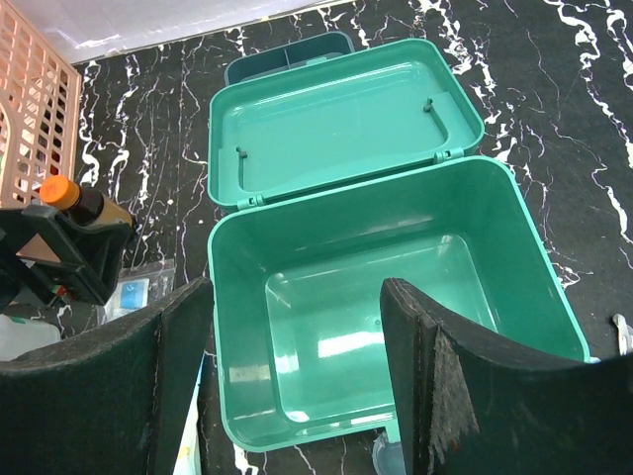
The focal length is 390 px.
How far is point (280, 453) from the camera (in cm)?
33.3
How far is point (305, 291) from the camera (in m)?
0.379
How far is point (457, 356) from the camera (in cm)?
7.5
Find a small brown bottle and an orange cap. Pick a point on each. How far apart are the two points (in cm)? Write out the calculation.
Small brown bottle: at (89, 207), depth ≈ 37.1 cm
Orange cap: at (57, 192), depth ≈ 34.8 cm
Difference in the image plane ≈ 1.9 cm
Depth difference = 37.1 - 34.8 = 2.3 cm
Total distance = √(difference in the image plane² + depth difference²) = √(1.9² + 2.3²) = 3.0 cm
